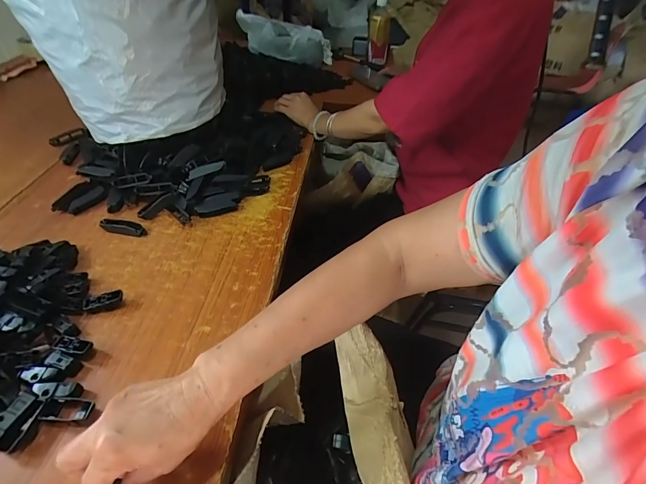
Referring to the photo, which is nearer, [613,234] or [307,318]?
[613,234]

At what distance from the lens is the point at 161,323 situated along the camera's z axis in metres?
0.457

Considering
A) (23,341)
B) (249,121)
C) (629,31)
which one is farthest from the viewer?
(629,31)

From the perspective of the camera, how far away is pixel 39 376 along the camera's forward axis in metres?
0.386

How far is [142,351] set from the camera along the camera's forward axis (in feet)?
1.411

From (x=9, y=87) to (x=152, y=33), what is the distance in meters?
0.720

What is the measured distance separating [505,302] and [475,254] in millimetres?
42

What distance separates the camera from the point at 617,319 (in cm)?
19.0

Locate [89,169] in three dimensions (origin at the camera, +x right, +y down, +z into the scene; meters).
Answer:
(-0.428, -0.133, 0.641)

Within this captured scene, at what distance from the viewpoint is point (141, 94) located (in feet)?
1.853

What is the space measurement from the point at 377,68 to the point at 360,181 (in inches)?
19.77

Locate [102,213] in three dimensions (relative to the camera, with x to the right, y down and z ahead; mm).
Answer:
(-376, -48, 595)

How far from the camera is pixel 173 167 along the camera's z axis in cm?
62.5

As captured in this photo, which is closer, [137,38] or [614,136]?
[614,136]

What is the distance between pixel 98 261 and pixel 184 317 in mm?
183

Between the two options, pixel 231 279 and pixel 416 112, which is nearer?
pixel 231 279

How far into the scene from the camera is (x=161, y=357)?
0.422 meters

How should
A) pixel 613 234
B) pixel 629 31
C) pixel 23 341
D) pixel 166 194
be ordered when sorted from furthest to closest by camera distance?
pixel 629 31 → pixel 166 194 → pixel 23 341 → pixel 613 234

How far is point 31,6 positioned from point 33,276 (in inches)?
15.25

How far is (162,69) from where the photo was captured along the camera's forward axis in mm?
553

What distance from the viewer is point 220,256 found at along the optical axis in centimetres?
54.2

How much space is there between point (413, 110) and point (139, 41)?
0.435 m

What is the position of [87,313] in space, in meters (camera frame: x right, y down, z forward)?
(-0.311, 0.094, 0.462)
